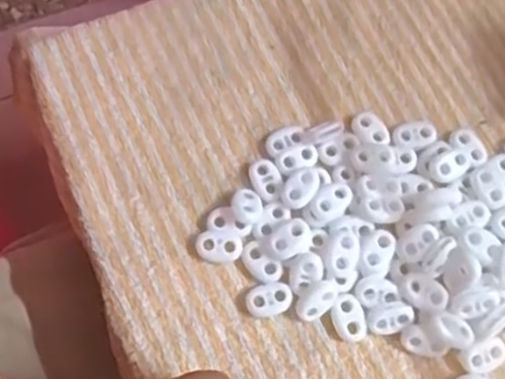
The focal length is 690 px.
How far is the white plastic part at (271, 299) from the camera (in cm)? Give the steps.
Edges: (244, 299), (292, 299)
Real size ≈ 2.3 cm
Size in pixels = 292 − 244 = 48 px
Depth = focal length × real size ÷ size in pixels = 690 × 2.3 ÷ 48 = 33.1 cm
